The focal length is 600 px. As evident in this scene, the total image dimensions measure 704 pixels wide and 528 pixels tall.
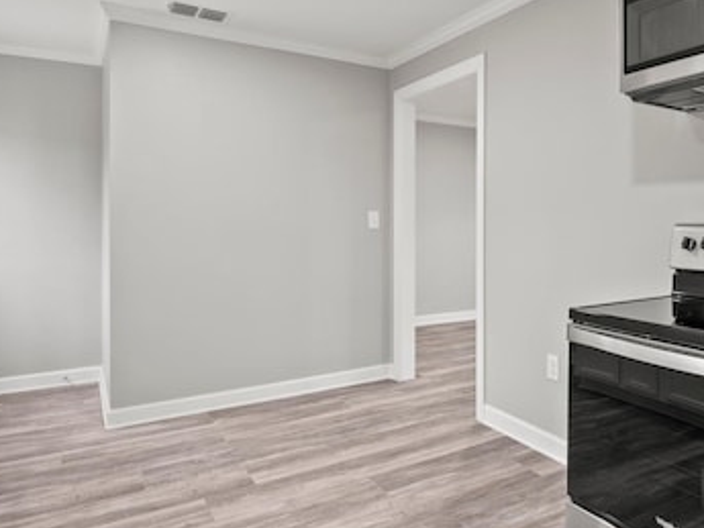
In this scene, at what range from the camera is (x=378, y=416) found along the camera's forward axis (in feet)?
12.3

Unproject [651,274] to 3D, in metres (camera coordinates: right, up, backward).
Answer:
(1.27, -0.04, -2.34)

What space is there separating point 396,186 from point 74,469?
8.65 feet

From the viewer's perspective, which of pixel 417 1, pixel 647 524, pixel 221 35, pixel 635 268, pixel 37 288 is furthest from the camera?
pixel 37 288

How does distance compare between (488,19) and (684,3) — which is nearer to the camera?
(684,3)

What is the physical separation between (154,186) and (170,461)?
1624mm

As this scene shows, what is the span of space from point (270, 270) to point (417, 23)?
6.17 ft

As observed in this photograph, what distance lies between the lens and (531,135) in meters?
3.05

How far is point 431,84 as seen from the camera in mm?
3982

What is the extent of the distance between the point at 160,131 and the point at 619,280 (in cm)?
283

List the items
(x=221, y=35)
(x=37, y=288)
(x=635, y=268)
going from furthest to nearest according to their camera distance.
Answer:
1. (x=37, y=288)
2. (x=221, y=35)
3. (x=635, y=268)

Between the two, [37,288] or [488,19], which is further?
[37,288]

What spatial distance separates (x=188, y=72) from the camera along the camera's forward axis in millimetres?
3929

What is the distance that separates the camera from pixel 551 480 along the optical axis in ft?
8.77

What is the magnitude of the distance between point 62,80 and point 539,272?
378cm

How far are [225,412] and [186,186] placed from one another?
1447 millimetres

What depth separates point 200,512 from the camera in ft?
8.71

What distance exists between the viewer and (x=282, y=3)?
11.5 feet

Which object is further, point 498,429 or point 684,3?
point 498,429

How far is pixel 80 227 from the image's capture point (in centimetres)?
489

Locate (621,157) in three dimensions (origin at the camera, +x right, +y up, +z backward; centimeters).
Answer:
(120, 47, -248)

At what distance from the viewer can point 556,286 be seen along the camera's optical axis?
9.51ft

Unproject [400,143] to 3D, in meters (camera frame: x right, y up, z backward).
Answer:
(0.39, 0.90, -4.46)
